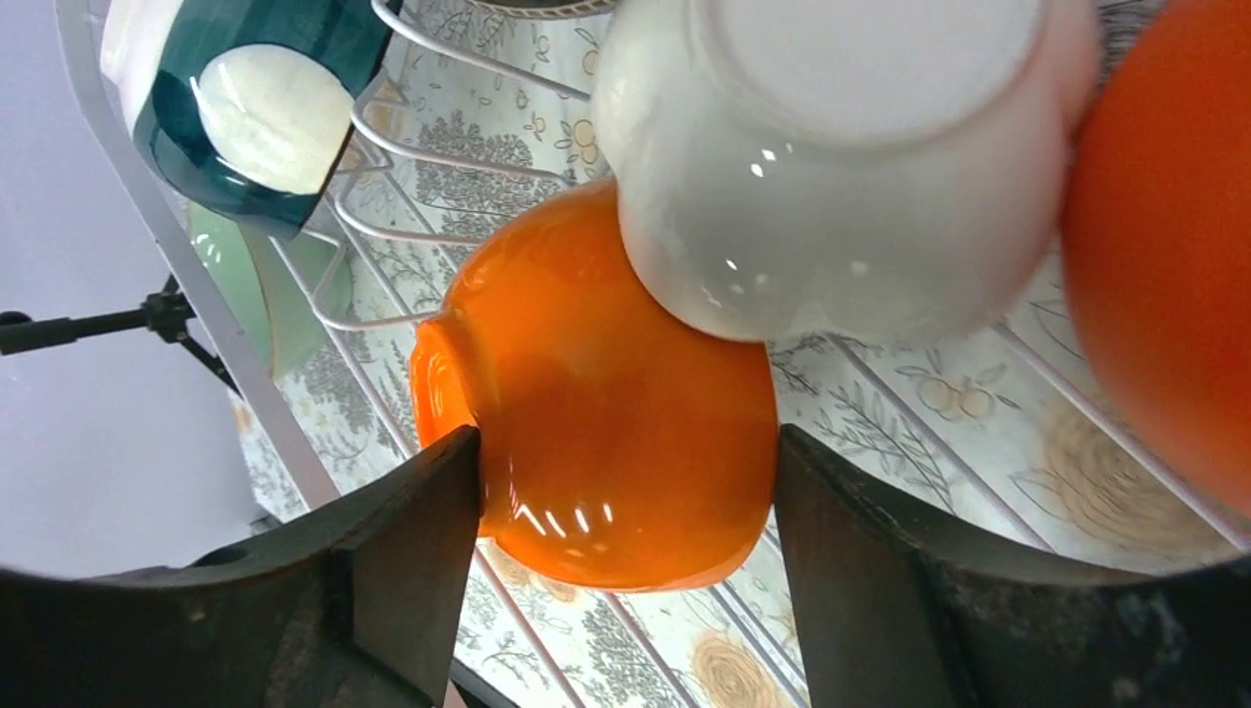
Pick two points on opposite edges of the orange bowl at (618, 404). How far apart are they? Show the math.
True size ≈ 9.1 cm
Opposite edges: (464, 266), (736, 567)
Apparent size = √((736 - 464)² + (567 - 266)²) = 406 px
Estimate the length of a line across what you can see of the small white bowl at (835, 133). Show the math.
True size ≈ 8.2 cm
Opposite edges: (614, 172), (1065, 172)
Apparent size = 1065 - 614 = 451 px
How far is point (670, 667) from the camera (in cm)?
28.2
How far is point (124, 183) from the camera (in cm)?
23.8
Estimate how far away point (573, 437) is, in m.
0.128
